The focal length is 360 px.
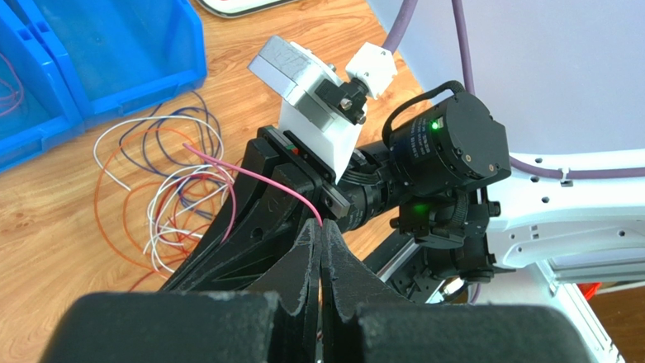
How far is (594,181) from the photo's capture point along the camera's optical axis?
0.283 meters

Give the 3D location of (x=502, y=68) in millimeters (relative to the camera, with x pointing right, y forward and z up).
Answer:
(347, 684, 219)

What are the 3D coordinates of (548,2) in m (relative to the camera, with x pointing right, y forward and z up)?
(0.378, 0.590, 0.299)

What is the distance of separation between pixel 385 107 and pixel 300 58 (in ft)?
1.751

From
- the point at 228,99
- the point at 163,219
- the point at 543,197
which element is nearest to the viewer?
the point at 543,197

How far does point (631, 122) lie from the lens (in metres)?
0.583

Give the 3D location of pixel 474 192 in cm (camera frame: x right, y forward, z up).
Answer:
(12.5, 29.3, -0.9)

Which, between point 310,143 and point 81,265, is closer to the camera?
point 310,143

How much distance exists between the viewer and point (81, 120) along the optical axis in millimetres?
363

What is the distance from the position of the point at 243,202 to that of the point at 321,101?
0.079m

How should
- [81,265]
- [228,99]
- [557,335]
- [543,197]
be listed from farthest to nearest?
[228,99], [81,265], [543,197], [557,335]

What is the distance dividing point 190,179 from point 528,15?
0.624 m

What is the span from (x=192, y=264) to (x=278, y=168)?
8.2cm

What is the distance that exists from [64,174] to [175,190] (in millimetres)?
116

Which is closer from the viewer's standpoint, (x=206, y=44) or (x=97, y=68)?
(x=97, y=68)

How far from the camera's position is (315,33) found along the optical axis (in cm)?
64.9

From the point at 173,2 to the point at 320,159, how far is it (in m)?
0.326

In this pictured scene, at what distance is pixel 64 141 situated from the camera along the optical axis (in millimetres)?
378

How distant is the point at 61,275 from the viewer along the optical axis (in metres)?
0.362

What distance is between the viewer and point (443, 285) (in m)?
0.617

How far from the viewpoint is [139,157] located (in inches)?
17.09

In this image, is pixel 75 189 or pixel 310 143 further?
pixel 75 189

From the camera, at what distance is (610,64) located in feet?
1.869
